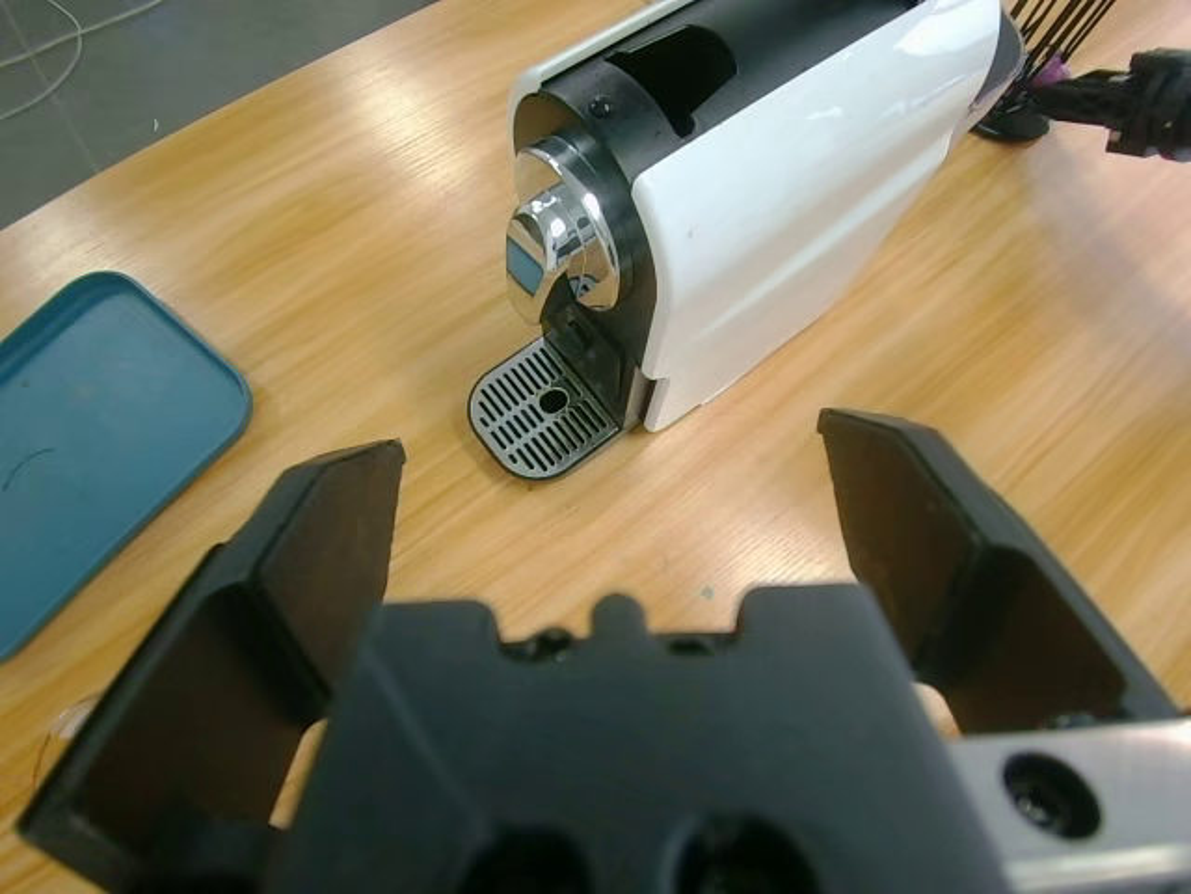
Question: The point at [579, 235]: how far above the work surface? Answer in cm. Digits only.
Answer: 18.7

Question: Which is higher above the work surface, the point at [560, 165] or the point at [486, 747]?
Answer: point at [486, 747]

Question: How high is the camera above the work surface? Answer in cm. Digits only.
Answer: 35.8

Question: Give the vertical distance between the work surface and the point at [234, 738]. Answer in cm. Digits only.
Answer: 27.7

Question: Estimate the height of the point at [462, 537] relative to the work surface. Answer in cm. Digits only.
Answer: 0.0

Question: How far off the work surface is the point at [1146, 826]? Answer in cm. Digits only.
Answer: 31.3

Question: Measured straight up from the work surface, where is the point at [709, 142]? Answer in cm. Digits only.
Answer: 21.4

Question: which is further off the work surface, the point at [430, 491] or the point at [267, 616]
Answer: point at [267, 616]

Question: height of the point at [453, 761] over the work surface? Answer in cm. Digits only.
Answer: 30.7

